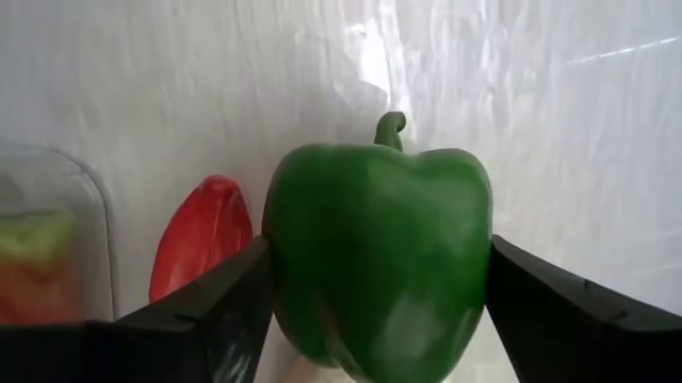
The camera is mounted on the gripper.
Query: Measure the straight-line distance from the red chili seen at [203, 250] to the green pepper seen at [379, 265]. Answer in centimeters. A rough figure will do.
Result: 8 centimeters
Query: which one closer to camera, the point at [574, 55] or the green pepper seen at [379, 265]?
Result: The green pepper seen at [379, 265]
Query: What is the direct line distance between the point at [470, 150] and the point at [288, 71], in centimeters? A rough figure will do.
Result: 9 centimeters
